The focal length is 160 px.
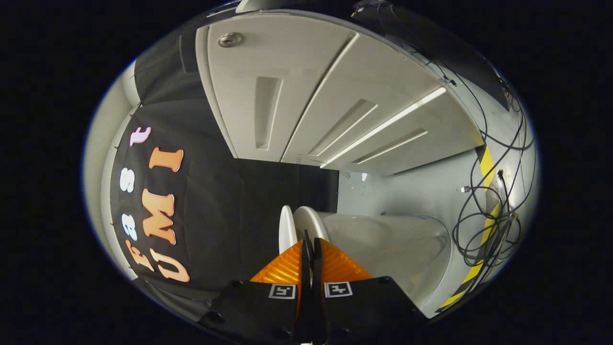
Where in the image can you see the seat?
(311, 219)

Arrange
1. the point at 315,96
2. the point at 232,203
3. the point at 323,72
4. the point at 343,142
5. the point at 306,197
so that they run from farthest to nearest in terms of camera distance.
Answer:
the point at 306,197 → the point at 232,203 → the point at 343,142 → the point at 315,96 → the point at 323,72

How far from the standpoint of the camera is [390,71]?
0.10 meters

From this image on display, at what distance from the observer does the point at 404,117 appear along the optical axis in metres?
0.17

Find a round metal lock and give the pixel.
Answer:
[231, 39]

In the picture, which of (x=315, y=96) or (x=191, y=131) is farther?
(x=191, y=131)

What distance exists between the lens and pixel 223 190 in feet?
2.99

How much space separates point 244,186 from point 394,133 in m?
0.96

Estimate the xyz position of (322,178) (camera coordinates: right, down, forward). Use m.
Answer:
(0.081, -0.008, 1.207)

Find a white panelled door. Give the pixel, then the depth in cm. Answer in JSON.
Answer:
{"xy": [306, 96], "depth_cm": 15.7}

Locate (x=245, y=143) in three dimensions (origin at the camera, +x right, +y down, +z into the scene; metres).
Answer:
(-0.146, -0.089, 0.320)

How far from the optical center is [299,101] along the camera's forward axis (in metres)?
0.17

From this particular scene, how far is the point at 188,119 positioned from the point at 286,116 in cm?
112.8

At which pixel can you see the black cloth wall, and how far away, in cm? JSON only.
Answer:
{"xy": [225, 201], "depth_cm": 90.9}

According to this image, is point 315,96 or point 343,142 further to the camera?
point 343,142

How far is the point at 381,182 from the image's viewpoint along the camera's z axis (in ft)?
2.00

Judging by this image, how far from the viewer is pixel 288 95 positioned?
15.6cm

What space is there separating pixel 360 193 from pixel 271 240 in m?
0.72

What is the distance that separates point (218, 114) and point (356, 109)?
200mm

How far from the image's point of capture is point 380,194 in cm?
61.3

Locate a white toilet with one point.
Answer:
(388,244)

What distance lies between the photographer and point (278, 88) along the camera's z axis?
0.482 feet
